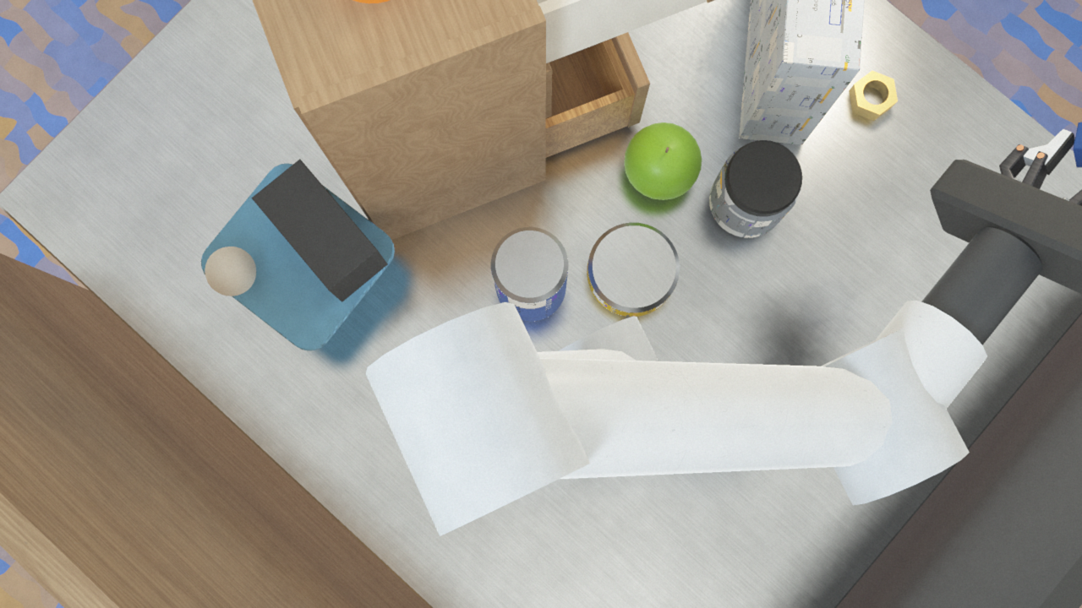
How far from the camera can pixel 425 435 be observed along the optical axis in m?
0.524

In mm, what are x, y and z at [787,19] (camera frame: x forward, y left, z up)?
(929, -196, 227)

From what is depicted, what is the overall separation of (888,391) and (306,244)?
0.493 meters

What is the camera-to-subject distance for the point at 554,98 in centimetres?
112.2

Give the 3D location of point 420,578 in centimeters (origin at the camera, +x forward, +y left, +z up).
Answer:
(106.9, 11.0, -25.2)

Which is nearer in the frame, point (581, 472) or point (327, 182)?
point (581, 472)

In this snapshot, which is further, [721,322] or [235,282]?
[721,322]

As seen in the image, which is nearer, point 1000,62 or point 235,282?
point 235,282

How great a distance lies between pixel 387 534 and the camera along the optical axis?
107.5 cm

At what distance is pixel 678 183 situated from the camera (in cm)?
106.8

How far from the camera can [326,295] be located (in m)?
1.024

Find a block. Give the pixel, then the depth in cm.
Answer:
(319, 230), 96.6 cm

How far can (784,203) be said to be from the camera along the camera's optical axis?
102.2 cm

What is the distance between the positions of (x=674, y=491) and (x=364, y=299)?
34.2cm

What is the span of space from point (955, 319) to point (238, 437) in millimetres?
928

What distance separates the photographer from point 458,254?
1.114 m

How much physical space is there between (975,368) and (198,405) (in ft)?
3.056

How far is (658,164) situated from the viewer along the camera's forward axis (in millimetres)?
1060
